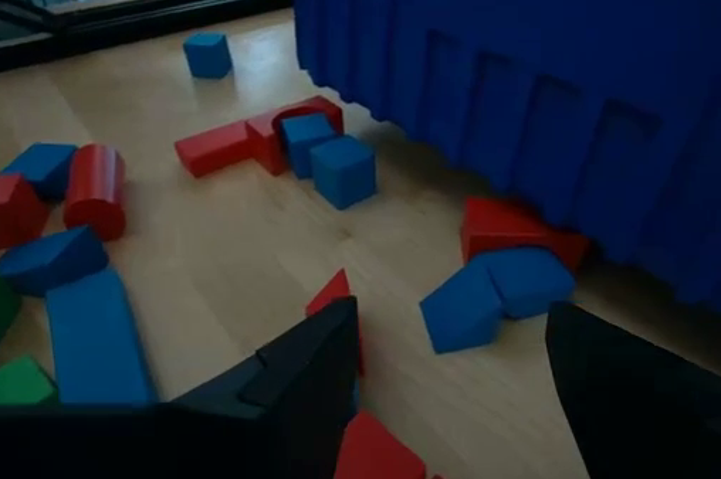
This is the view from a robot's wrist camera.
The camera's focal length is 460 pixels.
[INFO] distance camera to the long blue block @ [46, 264]: 21.7 centimetres
[INFO] the long blue block @ [46, 264] lateral displacement: 18.3 centimetres left
